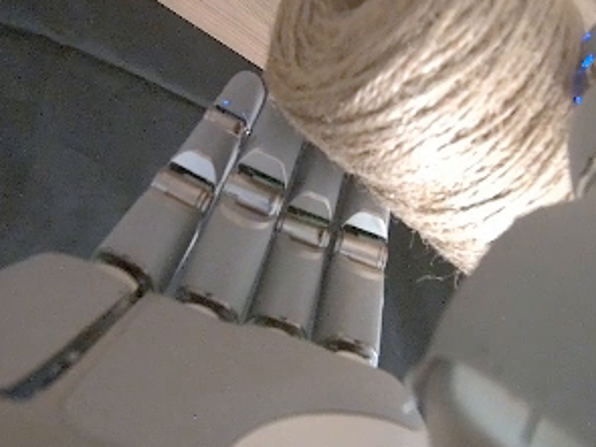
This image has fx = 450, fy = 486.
Which is farther from the spot the photo was taken from, the surface at (3, 239) or the surface at (205, 59)?
=> the surface at (205, 59)
What depth would a depth sensor at the camera report for the surface at (95, 90)?
=> ~48.1 cm
how far away is the surface at (205, 59) from the surface at (95, 90)
=> ~12.8 cm
